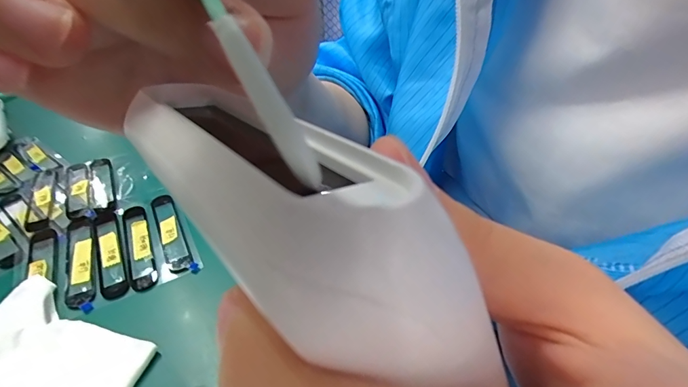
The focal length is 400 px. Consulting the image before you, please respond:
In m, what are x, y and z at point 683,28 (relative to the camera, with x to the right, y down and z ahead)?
(0.115, -0.056, 0.135)

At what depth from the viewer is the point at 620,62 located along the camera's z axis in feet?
0.502

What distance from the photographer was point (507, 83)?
195mm

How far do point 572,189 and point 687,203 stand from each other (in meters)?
0.040

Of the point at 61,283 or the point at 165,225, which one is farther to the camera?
the point at 165,225

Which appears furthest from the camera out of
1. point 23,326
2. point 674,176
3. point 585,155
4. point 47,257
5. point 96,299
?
point 47,257

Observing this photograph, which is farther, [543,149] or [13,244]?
[13,244]

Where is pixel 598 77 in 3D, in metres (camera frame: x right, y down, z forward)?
(0.104, -0.047, 0.162)

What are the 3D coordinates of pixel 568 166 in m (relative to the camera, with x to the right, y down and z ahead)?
(0.101, -0.012, 0.180)

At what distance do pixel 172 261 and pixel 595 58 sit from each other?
251mm

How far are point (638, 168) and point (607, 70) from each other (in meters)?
0.041

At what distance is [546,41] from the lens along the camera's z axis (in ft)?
0.583

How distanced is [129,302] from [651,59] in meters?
0.278

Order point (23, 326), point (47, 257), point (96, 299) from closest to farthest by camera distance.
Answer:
1. point (23, 326)
2. point (96, 299)
3. point (47, 257)

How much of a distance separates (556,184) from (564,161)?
12 millimetres

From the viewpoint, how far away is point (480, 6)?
165 mm

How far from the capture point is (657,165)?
15.3 cm

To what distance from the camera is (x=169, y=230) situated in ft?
0.901

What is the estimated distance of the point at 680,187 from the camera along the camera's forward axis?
0.153m

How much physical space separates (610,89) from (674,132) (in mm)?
28

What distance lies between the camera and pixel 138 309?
0.754 ft

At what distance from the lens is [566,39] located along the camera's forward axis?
0.559ft

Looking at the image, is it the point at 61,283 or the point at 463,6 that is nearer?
the point at 463,6
